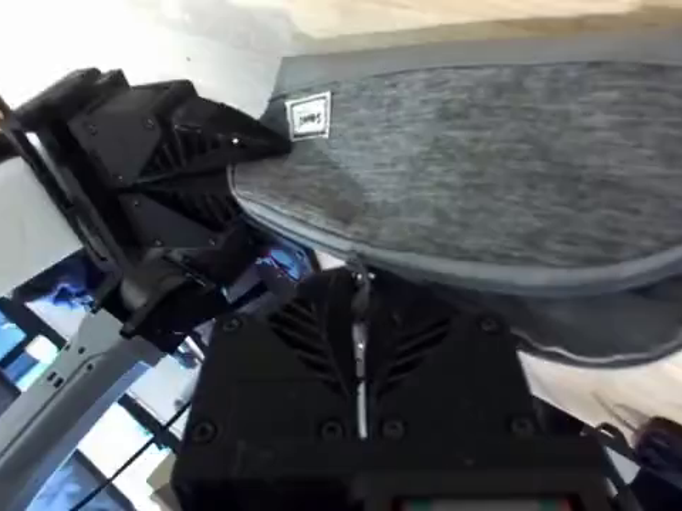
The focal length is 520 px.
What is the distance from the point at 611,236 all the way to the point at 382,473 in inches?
3.88

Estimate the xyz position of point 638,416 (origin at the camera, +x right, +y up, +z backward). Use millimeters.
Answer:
(202, -110, -348)

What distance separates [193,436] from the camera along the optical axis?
0.364ft

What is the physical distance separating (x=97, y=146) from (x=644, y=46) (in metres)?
0.243

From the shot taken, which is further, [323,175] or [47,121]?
[47,121]

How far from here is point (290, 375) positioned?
0.422 ft

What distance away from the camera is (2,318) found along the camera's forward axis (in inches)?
128.76

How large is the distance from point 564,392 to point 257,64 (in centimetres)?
31.9

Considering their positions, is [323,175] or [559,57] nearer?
[559,57]

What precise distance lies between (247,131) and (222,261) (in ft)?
0.879

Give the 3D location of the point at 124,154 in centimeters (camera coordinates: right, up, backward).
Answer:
(-10.9, 5.1, -26.5)

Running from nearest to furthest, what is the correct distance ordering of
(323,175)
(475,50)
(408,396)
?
1. (408,396)
2. (475,50)
3. (323,175)

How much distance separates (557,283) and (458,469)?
80 mm

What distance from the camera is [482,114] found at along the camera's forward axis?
0.178 m

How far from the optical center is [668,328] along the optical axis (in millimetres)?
164

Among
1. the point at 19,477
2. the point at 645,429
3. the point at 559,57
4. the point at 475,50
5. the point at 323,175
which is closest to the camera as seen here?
the point at 559,57

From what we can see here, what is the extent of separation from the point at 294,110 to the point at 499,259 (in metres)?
0.141

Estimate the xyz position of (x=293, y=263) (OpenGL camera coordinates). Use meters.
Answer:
(-0.047, -0.008, -0.515)

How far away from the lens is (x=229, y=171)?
0.893ft

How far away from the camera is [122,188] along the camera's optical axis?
0.281 m

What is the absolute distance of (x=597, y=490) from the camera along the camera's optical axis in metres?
0.090

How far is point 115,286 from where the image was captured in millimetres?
471

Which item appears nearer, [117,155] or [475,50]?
[475,50]
